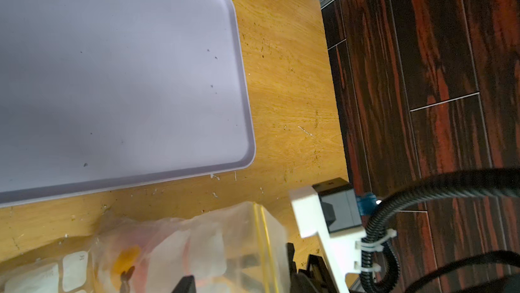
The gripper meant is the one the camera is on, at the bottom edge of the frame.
Input: How far left or right of the fingertips is the yellow zip strip at (277, 290) (centimetres)? Tell me briefly.
Output: Should be 1.7 cm to the right.
